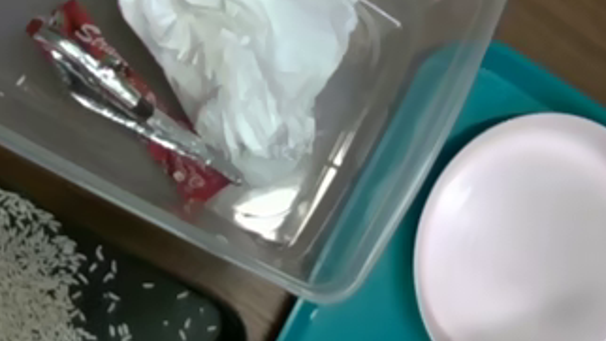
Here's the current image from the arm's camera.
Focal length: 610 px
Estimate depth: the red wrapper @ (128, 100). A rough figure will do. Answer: 30 centimeters.
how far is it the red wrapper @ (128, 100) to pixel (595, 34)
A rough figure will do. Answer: 32 centimeters.
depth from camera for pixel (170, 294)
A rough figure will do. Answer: 35 centimeters.
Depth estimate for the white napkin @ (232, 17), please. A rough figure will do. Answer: 32 centimeters.
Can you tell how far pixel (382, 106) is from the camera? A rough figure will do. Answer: 38 centimeters.
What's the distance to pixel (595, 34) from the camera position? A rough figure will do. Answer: 42 centimeters.
